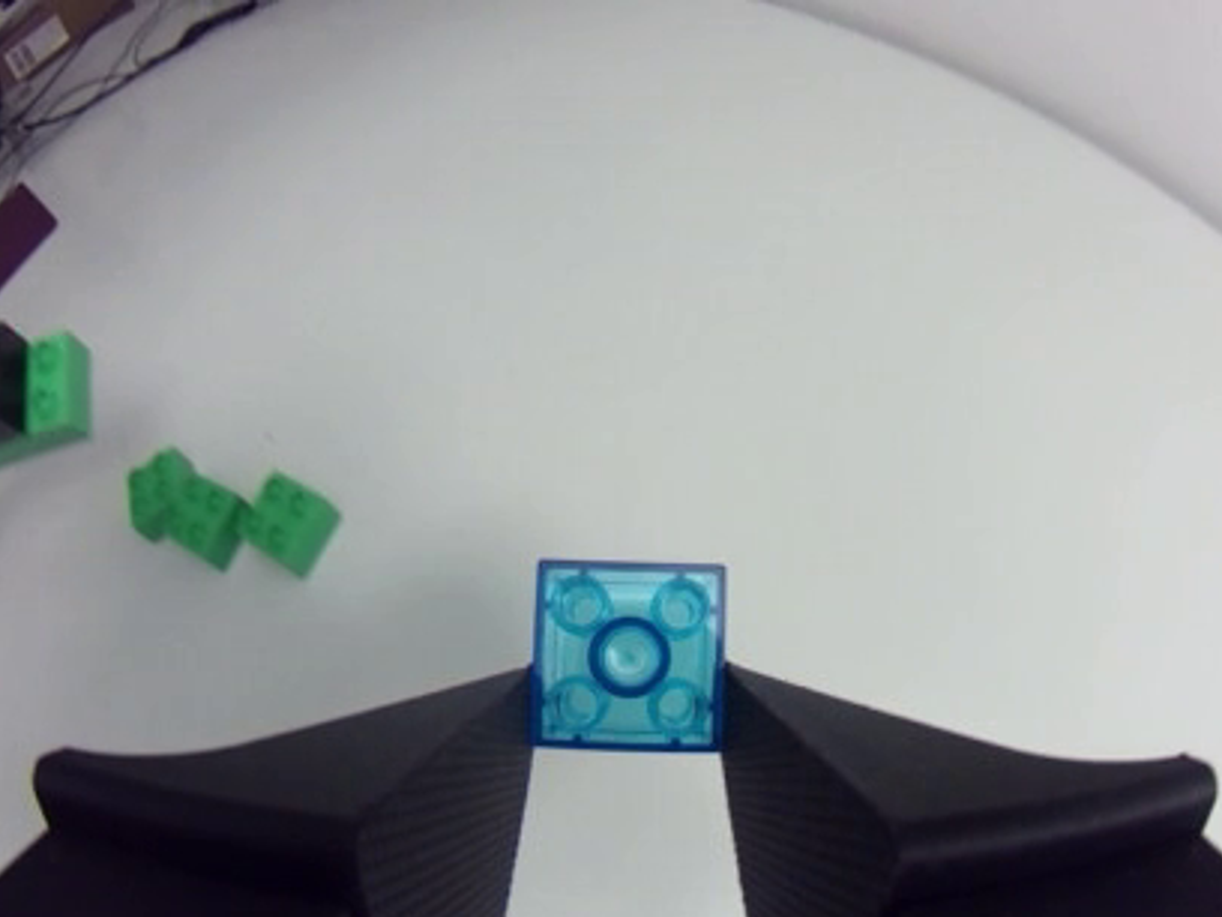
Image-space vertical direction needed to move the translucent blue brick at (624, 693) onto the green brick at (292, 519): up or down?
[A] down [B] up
[B]
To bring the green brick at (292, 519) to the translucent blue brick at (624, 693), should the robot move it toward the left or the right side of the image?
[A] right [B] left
[A]
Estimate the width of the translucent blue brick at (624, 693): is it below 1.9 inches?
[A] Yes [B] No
[A]
